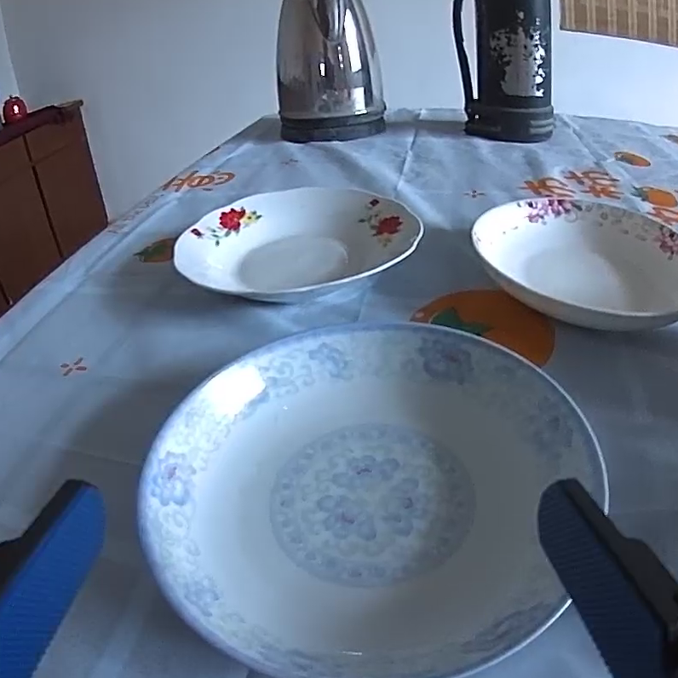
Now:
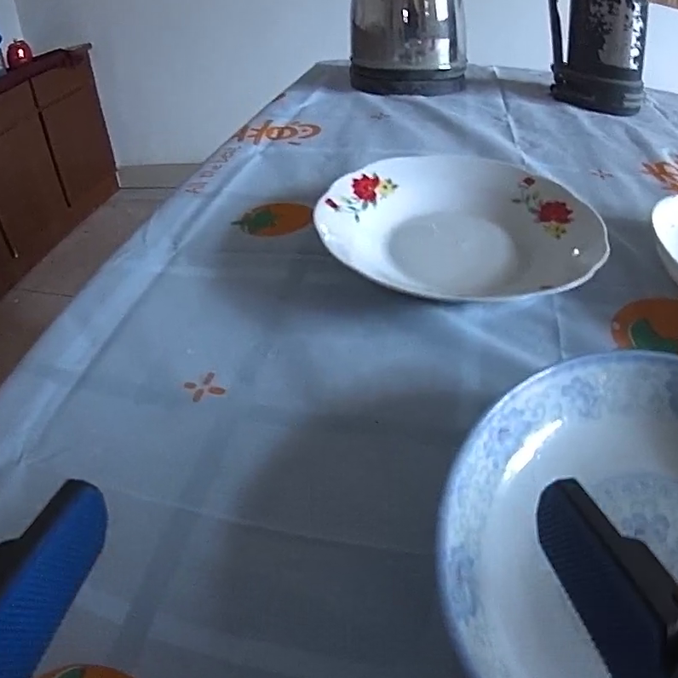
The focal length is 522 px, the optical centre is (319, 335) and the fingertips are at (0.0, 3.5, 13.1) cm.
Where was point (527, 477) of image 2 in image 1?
[269, 420]
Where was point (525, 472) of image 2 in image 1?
[268, 416]
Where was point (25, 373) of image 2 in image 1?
out of view
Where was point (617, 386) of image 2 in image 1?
[367, 352]
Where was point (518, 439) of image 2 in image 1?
[262, 390]
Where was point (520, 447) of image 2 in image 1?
[265, 397]
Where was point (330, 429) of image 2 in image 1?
[148, 390]
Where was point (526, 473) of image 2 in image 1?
[269, 417]
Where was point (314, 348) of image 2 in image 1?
[155, 338]
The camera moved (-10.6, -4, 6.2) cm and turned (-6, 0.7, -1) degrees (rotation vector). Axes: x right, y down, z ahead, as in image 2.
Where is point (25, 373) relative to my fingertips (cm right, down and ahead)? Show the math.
Same point in image 1: out of view, so can't triangulate
Estimated depth ≈ 26.1 cm
Right of the camera ≈ -16.6 cm
Down from the camera ≈ 2.1 cm
From the fingertips = (right, down, depth) - fingertips = (-16.6, 2.1, 26.1) - (0.0, 3.5, 13.1) = (-16.6, -1.4, 13.0) cm
Would closing now pinch that exact spot? no
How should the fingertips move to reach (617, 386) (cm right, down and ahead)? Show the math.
Same point in image 1: (367, 352)
Lens distortion: too large to triangulate
Estimated depth ≈ 19.6 cm
Right of the camera ≈ 12.7 cm
Down from the camera ≈ 2.2 cm
From the fingertips = (right, down, depth) - fingertips = (12.7, 2.2, 19.6) - (0.0, 3.5, 13.1) = (12.7, -1.3, 6.5) cm
Would closing now pinch that exact spot? no
